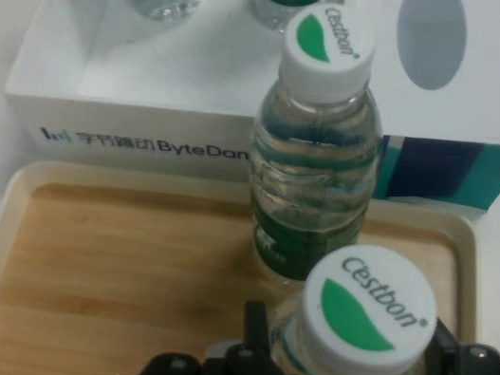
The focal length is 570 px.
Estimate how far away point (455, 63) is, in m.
0.365
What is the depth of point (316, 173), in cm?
24.7
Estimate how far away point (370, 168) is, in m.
0.254
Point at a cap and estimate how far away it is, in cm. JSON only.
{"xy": [330, 37], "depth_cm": 20.4}
